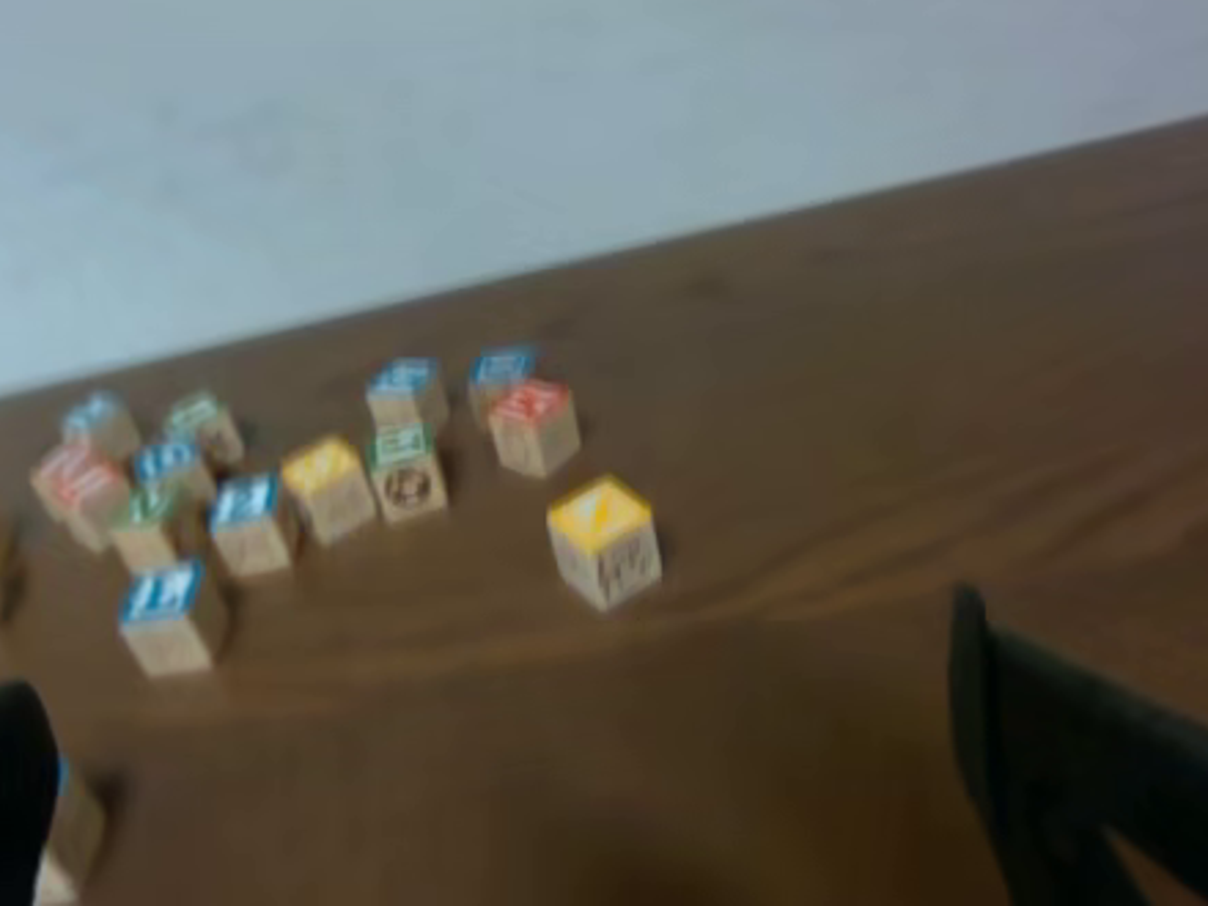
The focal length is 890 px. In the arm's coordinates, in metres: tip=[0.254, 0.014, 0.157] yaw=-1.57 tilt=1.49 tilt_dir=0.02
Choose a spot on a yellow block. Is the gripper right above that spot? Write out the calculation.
Yellow block: at (605, 509)
Where the gripper would land: below the image
Gap right in the image ≈ 0.020 m
Gap up in the image ≈ 0.212 m
Image right, in the arm's axes = (cos(yaw), sin(yaw)) = (cos(-1.57), sin(-1.57)) = (0.001, -1.000)
Image up, in the arm's axes = (-sin(yaw), cos(yaw)) = (1.000, 0.001)
Move = gap right · image right + gap up · image up = 0.020 · (0.001, -1.000) + 0.212 · (1.000, 0.001) = (0.212, -0.020) m
Goal = tip + move = (0.254, 0.014) + (0.212, -0.020) = (0.466, -0.006) m
Distance to move = √(0.212² + (-0.020)²) = 0.213 m
Lined up (within 0.02 m)? 0.213 ≥ 0.02, so no
